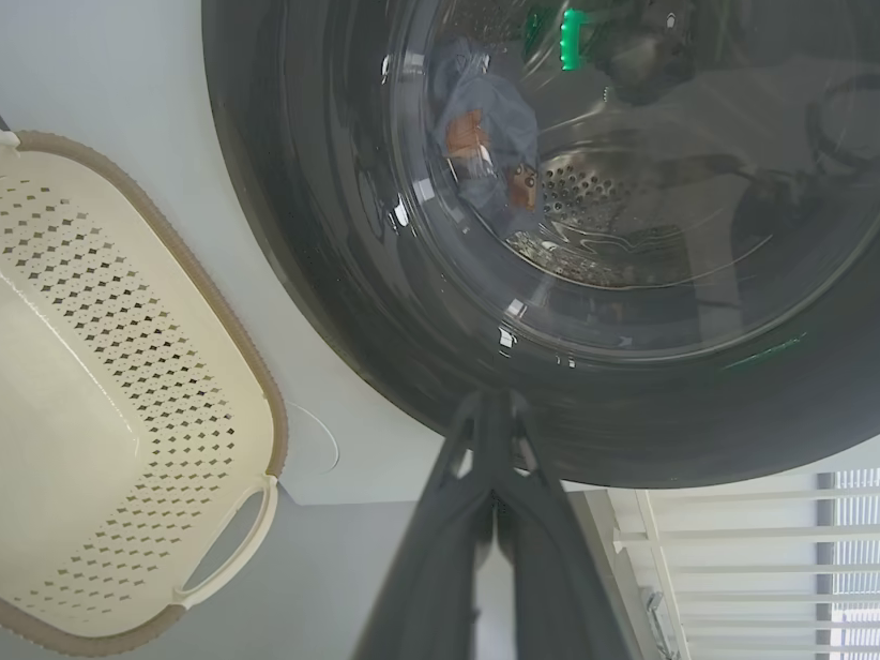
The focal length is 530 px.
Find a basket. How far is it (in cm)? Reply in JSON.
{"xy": [54, 410], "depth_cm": 37.0}
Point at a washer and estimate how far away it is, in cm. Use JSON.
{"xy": [848, 126], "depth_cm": 27.8}
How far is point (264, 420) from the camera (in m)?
0.403
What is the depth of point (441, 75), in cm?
31.7
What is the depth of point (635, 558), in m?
1.614
